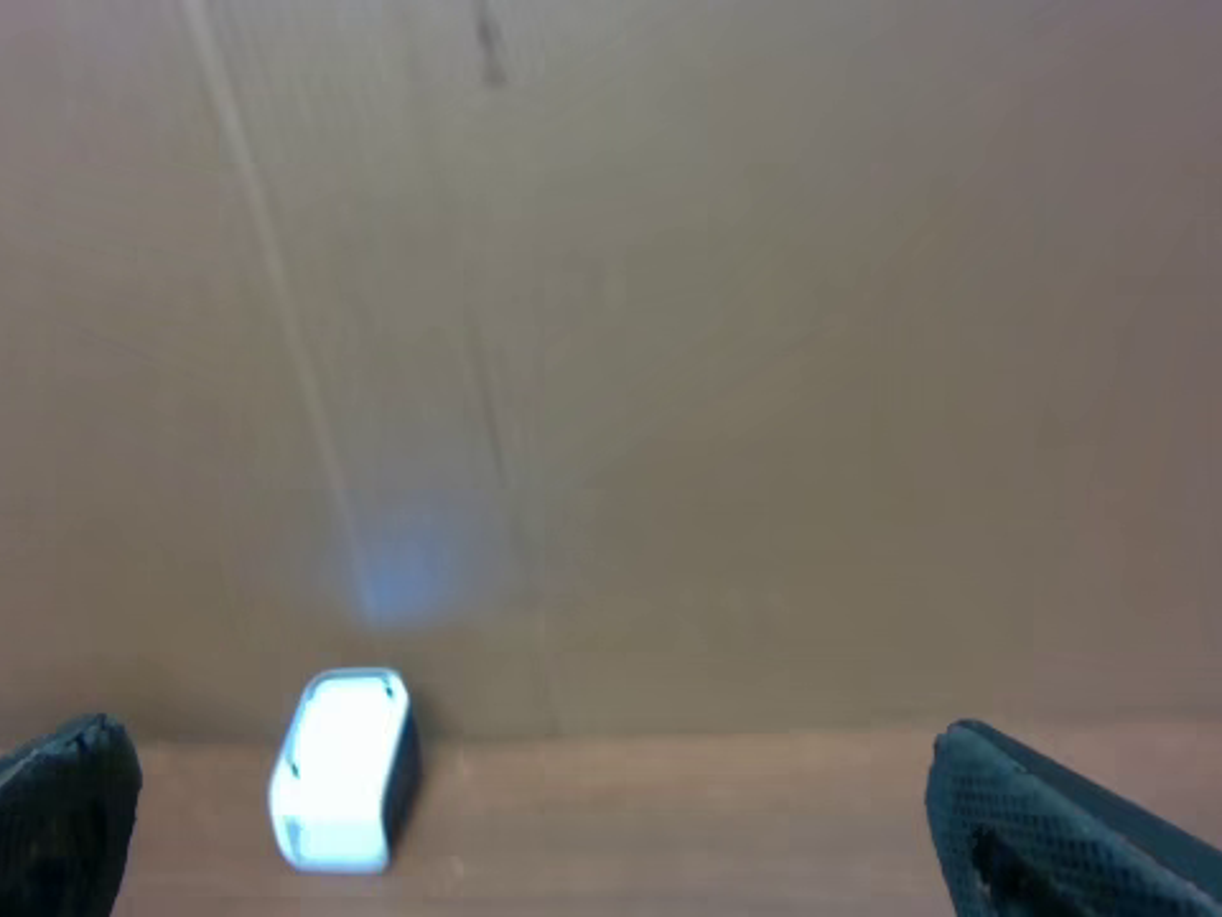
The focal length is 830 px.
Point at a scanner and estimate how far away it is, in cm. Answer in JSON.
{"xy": [347, 767], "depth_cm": 61.3}
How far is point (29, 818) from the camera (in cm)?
7.6
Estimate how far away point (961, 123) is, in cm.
48.2
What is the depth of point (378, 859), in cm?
60.1
